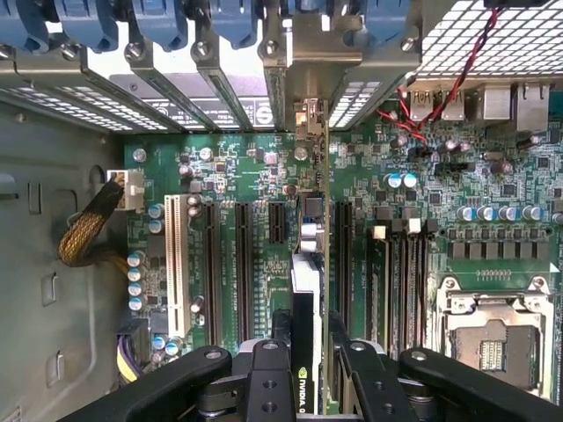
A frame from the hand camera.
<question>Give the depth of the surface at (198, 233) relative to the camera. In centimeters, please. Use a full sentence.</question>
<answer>The surface at (198, 233) sits 21.2 centimeters from the camera.</answer>
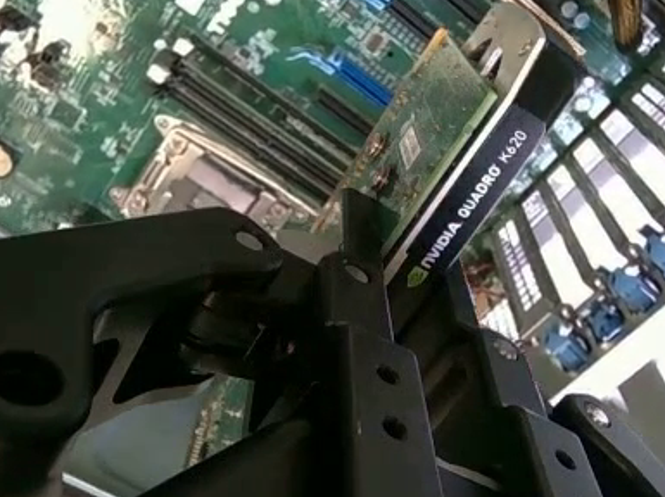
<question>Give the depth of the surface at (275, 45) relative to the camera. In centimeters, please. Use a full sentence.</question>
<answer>The surface at (275, 45) sits 36.4 centimeters from the camera.</answer>
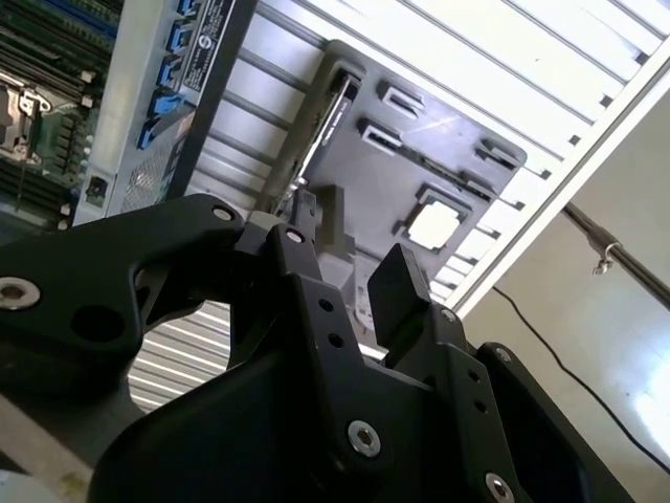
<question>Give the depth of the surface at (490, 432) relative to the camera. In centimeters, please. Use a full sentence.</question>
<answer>The surface at (490, 432) sits 7.7 centimeters from the camera.</answer>
